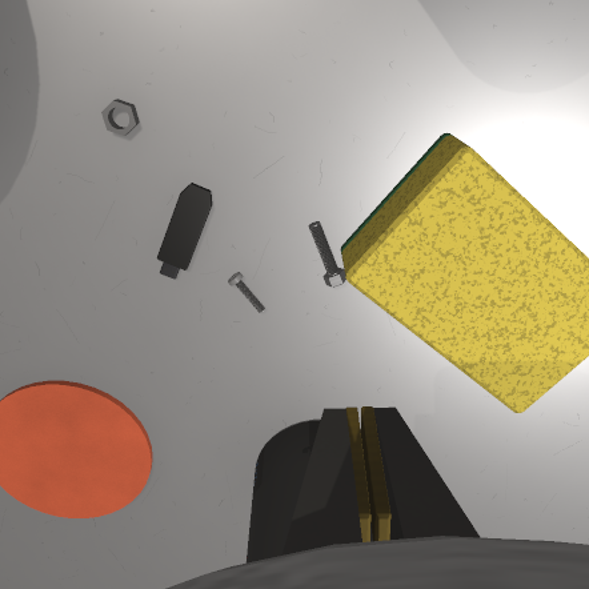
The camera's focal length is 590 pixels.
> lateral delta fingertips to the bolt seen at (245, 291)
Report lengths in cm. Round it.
left by 4
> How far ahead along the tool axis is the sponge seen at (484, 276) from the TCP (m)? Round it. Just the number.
0.14
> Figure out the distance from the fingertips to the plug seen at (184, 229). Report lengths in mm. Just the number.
184
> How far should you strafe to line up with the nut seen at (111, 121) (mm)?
left by 94
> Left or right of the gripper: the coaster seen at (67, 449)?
left
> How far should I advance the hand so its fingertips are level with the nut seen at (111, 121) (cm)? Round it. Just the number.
17
